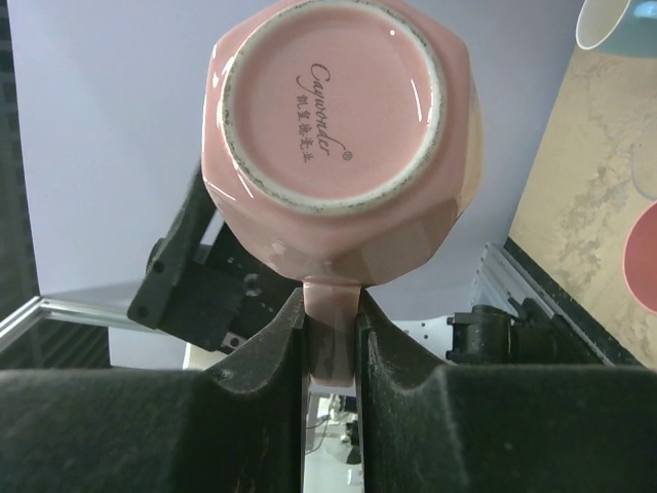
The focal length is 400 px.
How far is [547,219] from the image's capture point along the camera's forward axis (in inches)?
25.25

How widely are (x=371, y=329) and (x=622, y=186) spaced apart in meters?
0.530

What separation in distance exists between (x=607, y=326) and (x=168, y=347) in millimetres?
1016

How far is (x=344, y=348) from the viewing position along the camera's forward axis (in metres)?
0.118

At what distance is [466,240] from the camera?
81.0 centimetres

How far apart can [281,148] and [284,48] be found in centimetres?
2.3

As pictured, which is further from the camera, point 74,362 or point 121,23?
point 74,362

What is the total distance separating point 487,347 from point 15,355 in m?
3.070

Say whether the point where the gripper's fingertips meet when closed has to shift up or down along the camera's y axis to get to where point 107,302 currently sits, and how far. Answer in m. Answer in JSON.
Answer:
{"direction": "down", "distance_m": 0.094}

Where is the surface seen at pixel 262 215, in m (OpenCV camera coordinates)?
(-0.016, -0.008, 0.088)

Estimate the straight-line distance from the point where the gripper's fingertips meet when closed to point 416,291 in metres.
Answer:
0.740

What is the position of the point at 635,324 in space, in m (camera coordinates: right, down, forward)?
(0.334, 0.080, 0.442)

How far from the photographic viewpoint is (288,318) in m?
0.108

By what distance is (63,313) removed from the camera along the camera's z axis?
2.797ft

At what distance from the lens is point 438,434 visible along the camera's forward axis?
35 millimetres

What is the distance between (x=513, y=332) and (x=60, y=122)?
2.729 feet

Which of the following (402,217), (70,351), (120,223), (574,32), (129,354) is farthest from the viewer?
(70,351)

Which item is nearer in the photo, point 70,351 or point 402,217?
point 402,217

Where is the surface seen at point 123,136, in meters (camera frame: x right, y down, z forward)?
(-0.383, -0.209, 0.722)

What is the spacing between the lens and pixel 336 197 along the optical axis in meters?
0.086

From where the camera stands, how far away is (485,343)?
518 millimetres

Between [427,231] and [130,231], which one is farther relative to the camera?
[130,231]

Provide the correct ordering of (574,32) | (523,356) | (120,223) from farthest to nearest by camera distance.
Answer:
1. (120,223)
2. (574,32)
3. (523,356)

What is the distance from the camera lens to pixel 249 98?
0.089 meters

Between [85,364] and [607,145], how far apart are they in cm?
377.1

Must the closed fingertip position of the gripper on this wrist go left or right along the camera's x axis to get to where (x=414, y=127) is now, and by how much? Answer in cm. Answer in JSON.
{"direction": "right", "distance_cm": 1.8}

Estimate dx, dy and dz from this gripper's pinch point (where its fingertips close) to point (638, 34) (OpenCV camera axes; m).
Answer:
(0.302, -0.232, 0.246)
